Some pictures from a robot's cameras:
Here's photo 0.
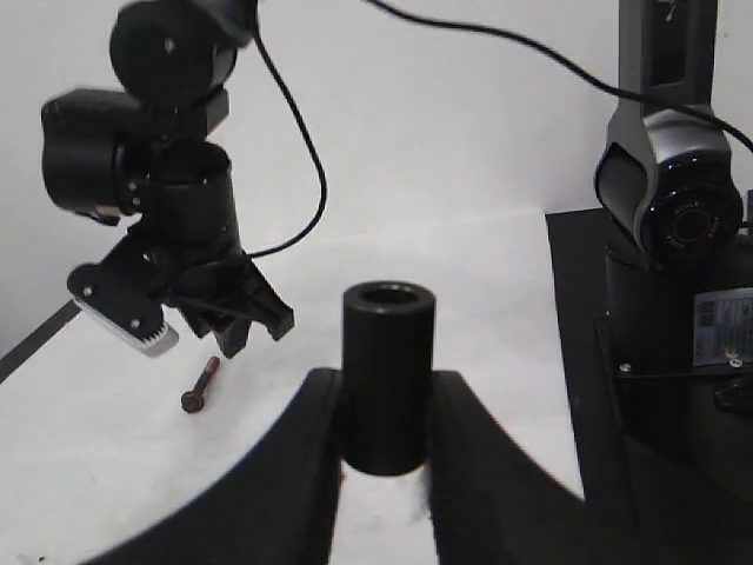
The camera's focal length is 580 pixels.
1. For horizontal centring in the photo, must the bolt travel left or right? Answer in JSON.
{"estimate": "right"}
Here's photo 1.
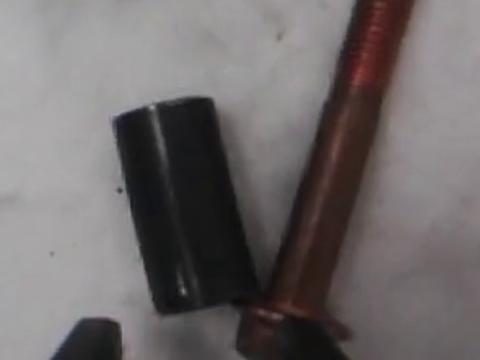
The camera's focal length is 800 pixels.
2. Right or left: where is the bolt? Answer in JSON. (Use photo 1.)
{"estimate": "right"}
